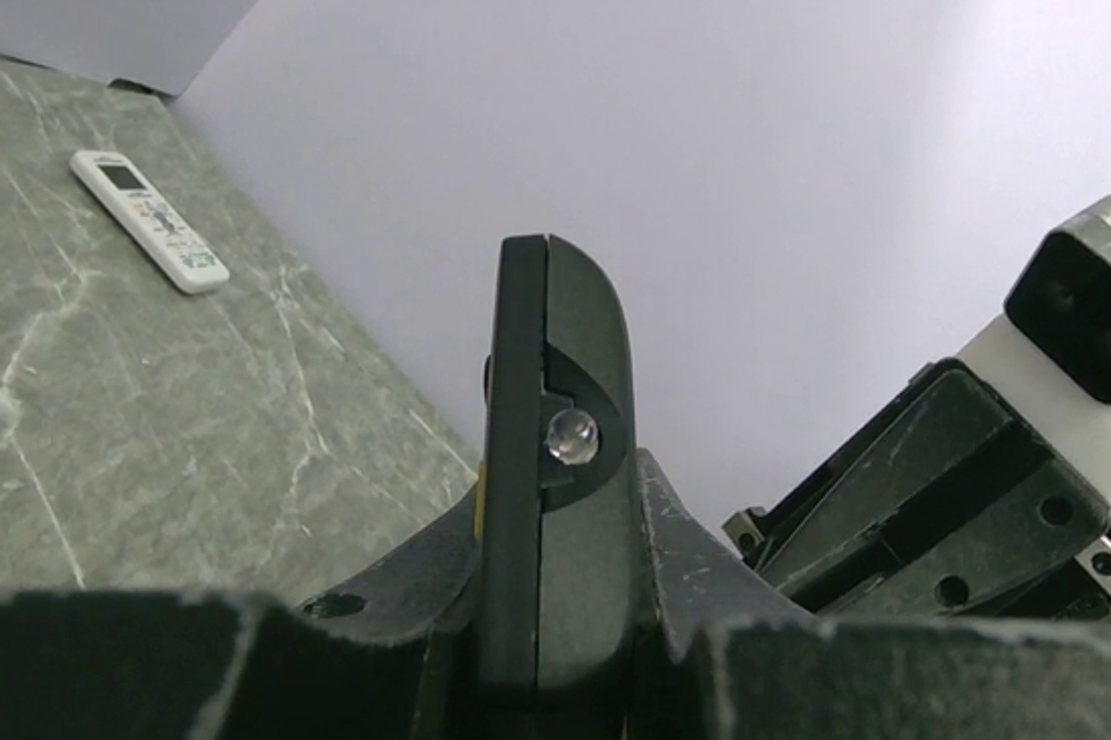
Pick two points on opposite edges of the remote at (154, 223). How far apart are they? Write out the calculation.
Real span ≈ 13.5 cm
Endpoints: (87, 150), (213, 288)
Span in pixels = √((213 − 87)² + (288 − 150)²) = 187 px
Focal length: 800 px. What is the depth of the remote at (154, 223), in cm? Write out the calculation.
Distance from the camera = focal length × real span ÷ span in pixels = 800 × 13.5 ÷ 187 = 57.8 cm
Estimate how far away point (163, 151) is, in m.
0.710
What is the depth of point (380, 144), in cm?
78.4
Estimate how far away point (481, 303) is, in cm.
80.1
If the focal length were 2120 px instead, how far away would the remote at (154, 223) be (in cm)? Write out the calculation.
Distance from the camera = focal length × real span ÷ span in pixels = 2120 × 13.5 ÷ 187 = 153.0 cm
